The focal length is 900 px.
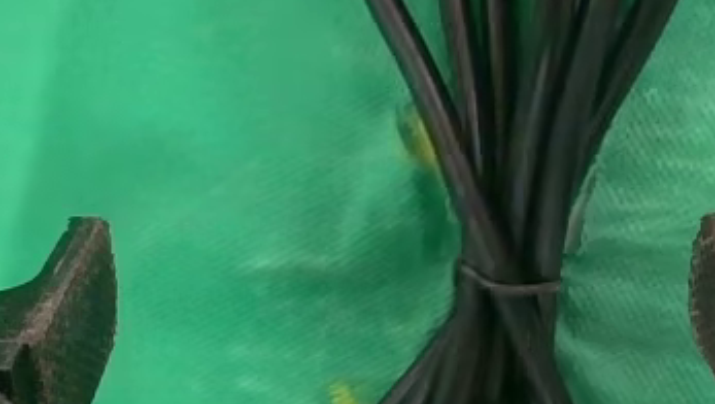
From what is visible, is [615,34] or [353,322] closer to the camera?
[615,34]

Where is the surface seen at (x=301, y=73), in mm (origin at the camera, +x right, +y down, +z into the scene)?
(-12, -27, 186)

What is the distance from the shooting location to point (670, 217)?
0.175 meters

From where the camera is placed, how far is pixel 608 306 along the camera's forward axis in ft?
0.590

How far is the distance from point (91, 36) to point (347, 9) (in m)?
0.057

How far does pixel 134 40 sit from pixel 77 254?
65 millimetres

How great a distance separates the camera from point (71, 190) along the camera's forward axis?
0.201 metres

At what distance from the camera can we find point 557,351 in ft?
0.602

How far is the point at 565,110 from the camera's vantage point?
154 mm

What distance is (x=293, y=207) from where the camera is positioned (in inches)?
7.48

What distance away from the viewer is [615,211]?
17.7 cm

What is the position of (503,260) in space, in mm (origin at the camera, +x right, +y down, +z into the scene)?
(27, 11, 165)

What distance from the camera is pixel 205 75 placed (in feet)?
0.624

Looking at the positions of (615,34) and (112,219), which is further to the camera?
(112,219)

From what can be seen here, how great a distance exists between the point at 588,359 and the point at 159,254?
9.4 centimetres

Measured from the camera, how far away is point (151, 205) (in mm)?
197

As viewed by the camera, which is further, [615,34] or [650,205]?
[650,205]

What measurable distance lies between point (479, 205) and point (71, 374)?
76 mm

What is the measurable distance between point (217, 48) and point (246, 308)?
0.184 ft

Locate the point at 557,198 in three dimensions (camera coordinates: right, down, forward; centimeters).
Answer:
(3.6, -0.1, 16.1)

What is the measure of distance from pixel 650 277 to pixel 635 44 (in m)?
0.050
